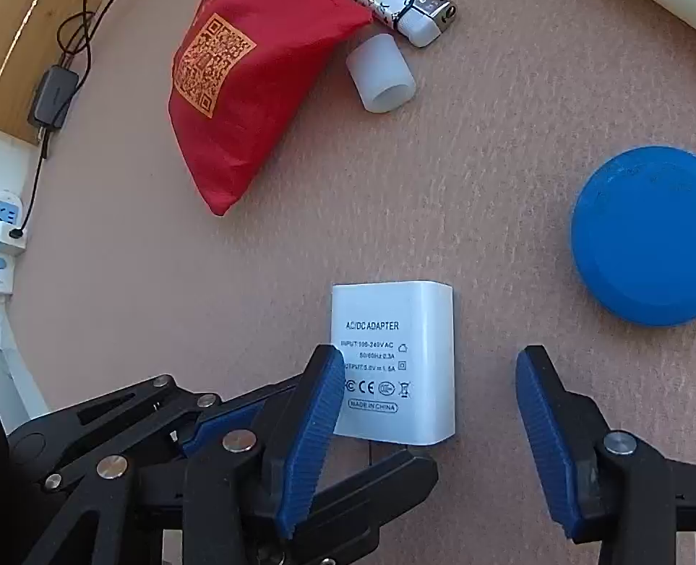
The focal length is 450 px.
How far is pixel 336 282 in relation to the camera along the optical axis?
0.537 feet

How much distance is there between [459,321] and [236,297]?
102mm

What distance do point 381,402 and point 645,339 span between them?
77mm

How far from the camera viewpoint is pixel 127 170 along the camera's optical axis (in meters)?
0.275

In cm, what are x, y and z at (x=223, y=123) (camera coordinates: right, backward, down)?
(-5.1, -16.3, -6.1)

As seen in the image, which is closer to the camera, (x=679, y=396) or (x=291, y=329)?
(x=679, y=396)

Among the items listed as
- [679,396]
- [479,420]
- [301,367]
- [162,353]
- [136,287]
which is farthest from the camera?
[136,287]

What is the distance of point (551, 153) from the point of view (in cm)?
12.3

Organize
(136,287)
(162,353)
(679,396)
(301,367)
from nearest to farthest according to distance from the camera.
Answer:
(679,396) < (301,367) < (162,353) < (136,287)

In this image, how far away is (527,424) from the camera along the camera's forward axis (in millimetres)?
99

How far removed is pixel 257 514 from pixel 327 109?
0.509ft

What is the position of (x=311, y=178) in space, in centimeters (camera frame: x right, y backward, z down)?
(-1.5, -17.6, -4.2)

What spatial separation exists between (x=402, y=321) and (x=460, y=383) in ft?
0.099

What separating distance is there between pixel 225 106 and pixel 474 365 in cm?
12.9

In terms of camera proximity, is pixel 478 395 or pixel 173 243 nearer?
pixel 478 395

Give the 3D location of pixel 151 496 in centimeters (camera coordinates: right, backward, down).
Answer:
(-4.0, -7.4, 4.2)

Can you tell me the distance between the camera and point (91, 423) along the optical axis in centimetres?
13.1

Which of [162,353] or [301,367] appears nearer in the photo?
[301,367]

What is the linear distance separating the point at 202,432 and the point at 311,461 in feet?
0.176

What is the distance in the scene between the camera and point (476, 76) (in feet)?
0.460

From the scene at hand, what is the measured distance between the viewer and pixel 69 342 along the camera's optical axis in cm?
30.6

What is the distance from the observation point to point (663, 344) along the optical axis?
0.100 metres

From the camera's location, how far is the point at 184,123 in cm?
17.3
